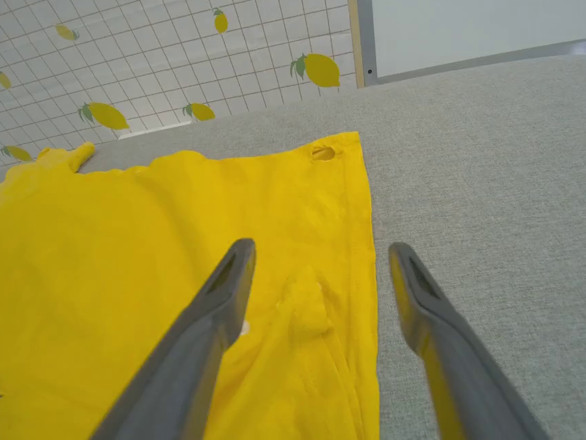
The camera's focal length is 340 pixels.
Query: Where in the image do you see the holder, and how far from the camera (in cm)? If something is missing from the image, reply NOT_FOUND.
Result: NOT_FOUND
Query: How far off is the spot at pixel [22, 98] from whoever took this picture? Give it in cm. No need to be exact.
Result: 90
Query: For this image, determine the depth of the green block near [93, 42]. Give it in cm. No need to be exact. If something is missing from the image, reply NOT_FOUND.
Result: NOT_FOUND
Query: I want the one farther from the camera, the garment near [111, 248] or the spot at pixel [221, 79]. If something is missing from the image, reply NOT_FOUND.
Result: spot at pixel [221, 79]
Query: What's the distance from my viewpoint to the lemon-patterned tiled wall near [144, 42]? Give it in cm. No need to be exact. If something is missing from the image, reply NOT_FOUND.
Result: 80
